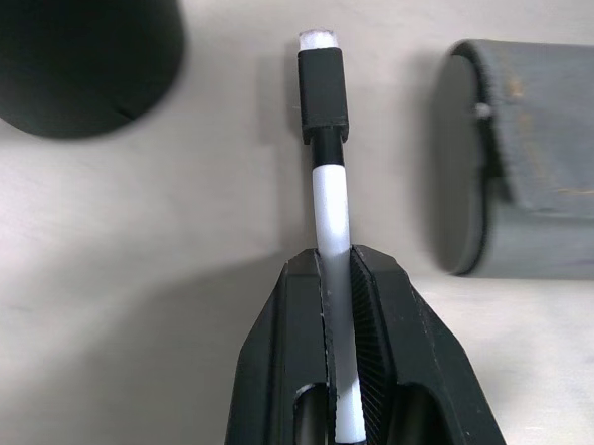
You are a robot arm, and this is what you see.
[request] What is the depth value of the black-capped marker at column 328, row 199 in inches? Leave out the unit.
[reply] 3.8
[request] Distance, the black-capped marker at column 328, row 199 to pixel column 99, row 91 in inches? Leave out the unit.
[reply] 2.5
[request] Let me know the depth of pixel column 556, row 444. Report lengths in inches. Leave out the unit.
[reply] 3.9
